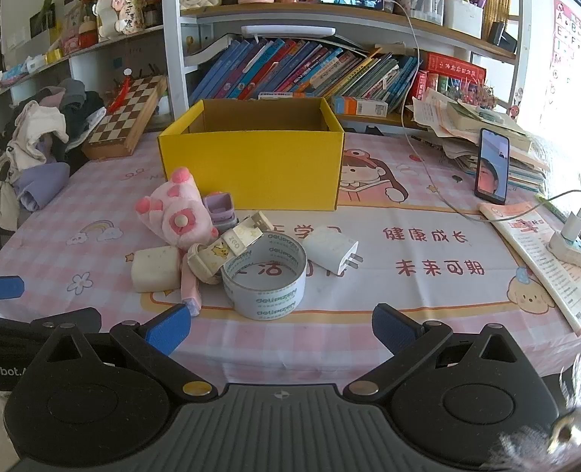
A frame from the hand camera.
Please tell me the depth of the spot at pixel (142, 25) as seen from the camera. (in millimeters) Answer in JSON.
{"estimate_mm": 529}

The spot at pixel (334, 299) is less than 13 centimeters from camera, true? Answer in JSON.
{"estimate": false}

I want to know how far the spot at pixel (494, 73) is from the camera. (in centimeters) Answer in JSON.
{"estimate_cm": 59.7}

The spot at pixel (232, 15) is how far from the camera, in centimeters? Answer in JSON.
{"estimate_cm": 57.4}

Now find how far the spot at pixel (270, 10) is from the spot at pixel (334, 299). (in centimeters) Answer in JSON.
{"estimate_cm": 67.3}

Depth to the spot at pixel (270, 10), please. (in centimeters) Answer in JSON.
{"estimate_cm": 53.0}

